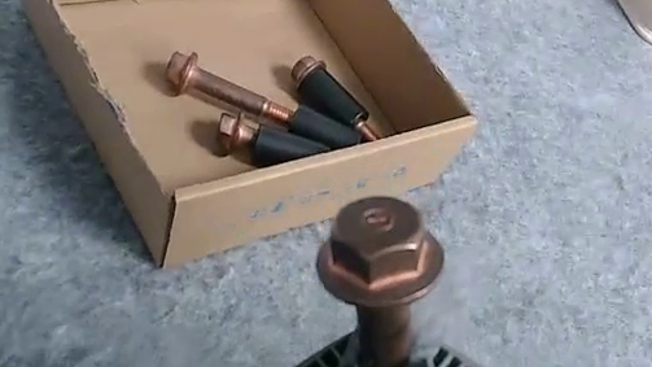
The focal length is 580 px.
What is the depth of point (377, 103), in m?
0.320
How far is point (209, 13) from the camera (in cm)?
30.6
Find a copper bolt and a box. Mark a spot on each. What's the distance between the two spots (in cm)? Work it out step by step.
Copper bolt: pixel (379, 262), depth ≈ 9.5 cm
Box: pixel (112, 13), depth ≈ 28.0 cm
Offset across the image ≈ 18.2 cm
Depth offset = 28.0 - 9.5 = 18.5 cm
Total distance = sqrt(offset across the image^2 + depth offset^2) = sqrt(18.2^2 + 18.5^2) = 26.0 cm
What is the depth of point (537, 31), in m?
0.433
